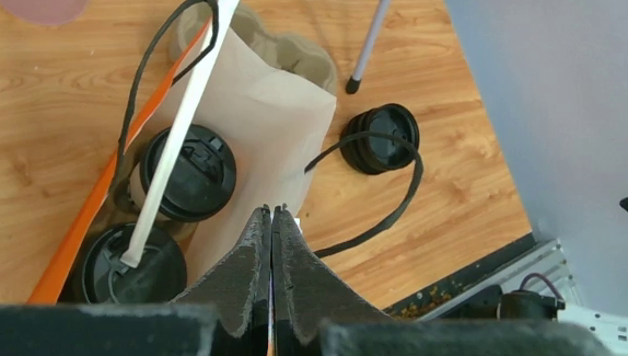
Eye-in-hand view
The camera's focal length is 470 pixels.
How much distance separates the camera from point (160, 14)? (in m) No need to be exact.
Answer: 0.58 m
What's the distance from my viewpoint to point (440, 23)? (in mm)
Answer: 910 mm
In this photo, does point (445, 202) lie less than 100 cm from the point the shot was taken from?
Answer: yes
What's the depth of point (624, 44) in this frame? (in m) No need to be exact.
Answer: 0.77 m
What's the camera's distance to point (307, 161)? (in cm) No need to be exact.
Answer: 34 cm
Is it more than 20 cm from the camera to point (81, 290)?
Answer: yes
